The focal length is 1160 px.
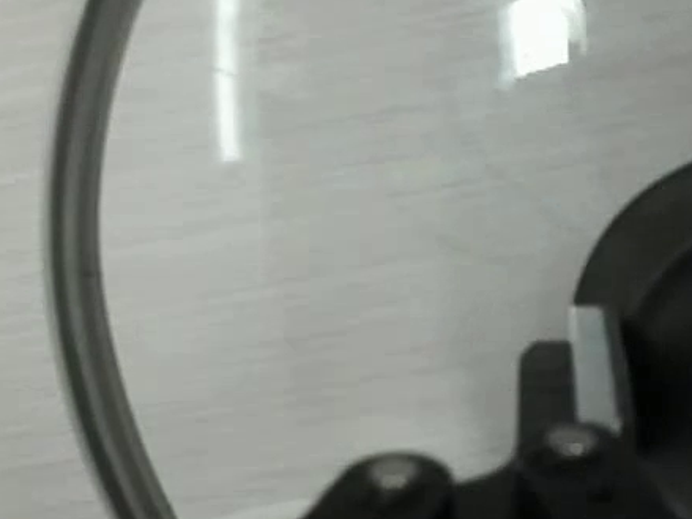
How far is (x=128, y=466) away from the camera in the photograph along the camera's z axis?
224 millimetres

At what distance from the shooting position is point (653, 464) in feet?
0.496

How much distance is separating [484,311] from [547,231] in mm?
37

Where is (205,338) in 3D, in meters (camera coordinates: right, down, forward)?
(-0.049, 0.028, 0.433)

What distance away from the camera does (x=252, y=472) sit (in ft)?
1.454

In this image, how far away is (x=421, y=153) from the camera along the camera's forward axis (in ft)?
1.310

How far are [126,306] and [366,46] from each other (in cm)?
12.9

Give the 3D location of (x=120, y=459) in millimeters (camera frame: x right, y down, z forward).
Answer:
(-40, 37, 224)

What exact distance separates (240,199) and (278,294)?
3.6cm

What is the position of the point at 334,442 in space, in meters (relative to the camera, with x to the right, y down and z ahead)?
(-0.003, 0.067, 0.434)

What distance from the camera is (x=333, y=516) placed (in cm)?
11.5

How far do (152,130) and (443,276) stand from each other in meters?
0.112

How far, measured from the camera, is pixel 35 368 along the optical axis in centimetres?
45.1

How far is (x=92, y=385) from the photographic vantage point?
0.721 ft

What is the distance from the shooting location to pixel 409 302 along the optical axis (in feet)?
1.358

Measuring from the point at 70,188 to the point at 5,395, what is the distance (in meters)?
0.263

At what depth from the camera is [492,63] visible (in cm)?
38.6

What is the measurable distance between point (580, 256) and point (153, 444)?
174mm
